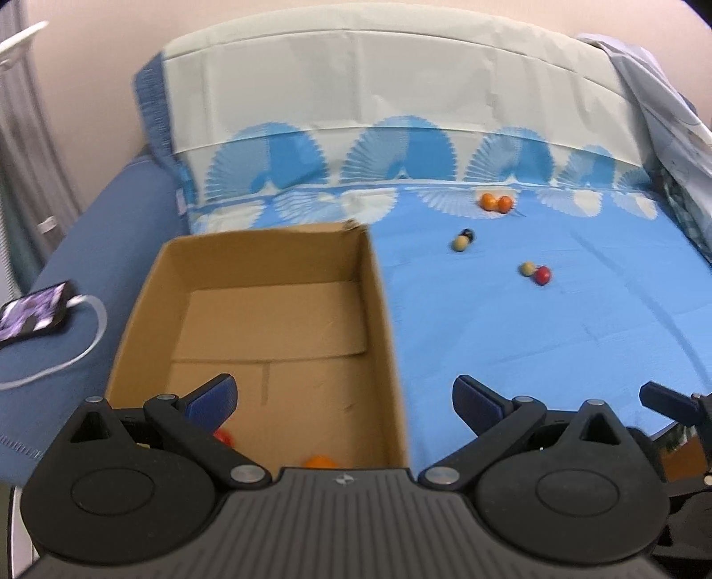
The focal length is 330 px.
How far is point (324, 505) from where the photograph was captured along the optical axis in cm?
5.1

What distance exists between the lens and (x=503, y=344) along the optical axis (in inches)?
17.02

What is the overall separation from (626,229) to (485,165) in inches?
16.70

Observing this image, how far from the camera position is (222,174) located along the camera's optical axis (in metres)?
0.638

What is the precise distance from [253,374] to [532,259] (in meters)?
0.518

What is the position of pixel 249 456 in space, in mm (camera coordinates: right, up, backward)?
(-107, -173, -319)

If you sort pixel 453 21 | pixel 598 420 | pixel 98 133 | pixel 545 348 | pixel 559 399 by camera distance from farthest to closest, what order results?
1. pixel 98 133
2. pixel 453 21
3. pixel 545 348
4. pixel 559 399
5. pixel 598 420

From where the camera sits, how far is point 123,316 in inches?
14.32

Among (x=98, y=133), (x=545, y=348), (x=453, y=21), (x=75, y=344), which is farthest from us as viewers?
(x=98, y=133)

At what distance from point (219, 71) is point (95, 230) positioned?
1.291 feet

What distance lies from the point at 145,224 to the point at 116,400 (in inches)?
12.98

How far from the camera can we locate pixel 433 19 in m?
0.500

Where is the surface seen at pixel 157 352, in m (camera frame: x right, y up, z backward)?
(-0.240, -0.069, -0.364)

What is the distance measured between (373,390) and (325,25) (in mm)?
666

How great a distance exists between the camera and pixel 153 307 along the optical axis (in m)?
0.368

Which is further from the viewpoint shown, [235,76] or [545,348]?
[235,76]

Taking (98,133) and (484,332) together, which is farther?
(98,133)

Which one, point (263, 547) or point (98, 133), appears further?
point (98, 133)

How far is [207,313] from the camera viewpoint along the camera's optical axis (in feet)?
1.487

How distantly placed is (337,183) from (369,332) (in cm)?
41.2

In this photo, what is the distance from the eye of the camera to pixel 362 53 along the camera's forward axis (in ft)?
1.766

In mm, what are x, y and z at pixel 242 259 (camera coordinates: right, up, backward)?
(-149, 54, -449)

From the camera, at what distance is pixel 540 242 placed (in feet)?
1.910
